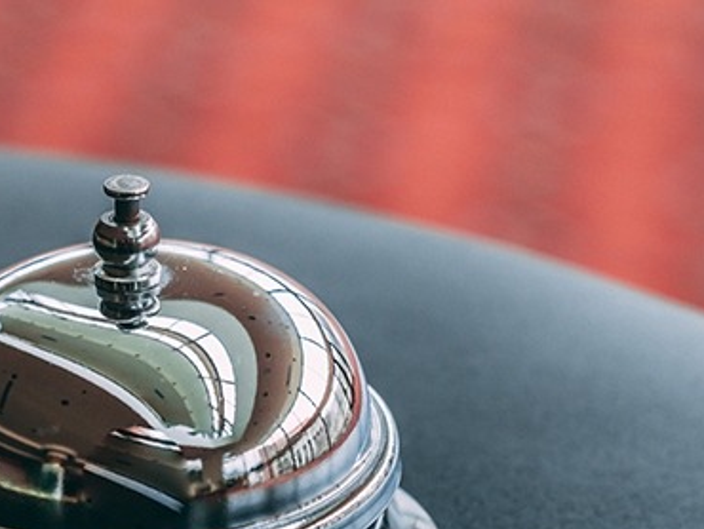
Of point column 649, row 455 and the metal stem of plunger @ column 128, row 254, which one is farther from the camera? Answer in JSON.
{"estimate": "point column 649, row 455"}
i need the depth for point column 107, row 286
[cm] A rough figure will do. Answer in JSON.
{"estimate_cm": 33}
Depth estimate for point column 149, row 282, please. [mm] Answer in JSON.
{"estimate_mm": 332}
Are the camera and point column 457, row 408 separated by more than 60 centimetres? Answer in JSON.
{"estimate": false}
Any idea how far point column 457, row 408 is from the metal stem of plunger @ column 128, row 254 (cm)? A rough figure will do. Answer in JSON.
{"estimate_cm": 10}
